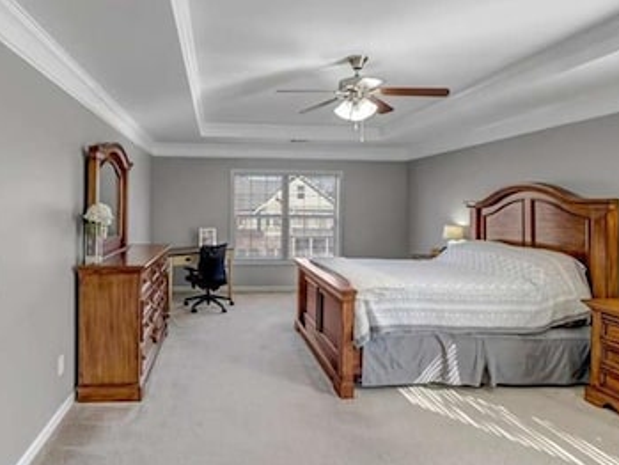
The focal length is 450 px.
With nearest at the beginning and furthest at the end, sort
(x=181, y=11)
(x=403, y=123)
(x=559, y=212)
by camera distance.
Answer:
(x=181, y=11) → (x=559, y=212) → (x=403, y=123)

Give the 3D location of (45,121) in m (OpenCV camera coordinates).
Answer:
(-1.60, -0.67, 2.47)

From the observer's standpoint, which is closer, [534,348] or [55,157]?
[55,157]

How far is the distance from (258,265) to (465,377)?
4.23 meters

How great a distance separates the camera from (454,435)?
308 cm

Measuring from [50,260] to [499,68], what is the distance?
3825 millimetres

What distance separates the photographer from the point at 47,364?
2.61 m

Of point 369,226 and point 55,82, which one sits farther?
point 369,226

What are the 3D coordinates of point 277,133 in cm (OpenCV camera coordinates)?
(-51, -146, 652)

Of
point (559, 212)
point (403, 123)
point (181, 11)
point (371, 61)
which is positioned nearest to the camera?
point (181, 11)

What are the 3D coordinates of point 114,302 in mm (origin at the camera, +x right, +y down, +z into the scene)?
(-1458, 514, 3178)

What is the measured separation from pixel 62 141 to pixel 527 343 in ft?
12.9

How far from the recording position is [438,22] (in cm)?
294

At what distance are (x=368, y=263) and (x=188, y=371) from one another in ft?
7.26

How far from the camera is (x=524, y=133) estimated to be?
16.8 ft

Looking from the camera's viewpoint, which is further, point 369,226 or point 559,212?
point 369,226

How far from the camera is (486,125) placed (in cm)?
554

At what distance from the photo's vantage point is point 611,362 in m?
3.59

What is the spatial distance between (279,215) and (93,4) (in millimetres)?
5709

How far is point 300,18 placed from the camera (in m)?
2.78

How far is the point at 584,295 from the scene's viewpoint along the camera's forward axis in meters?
4.12

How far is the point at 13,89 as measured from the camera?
2.07 meters

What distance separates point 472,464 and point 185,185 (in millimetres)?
5699
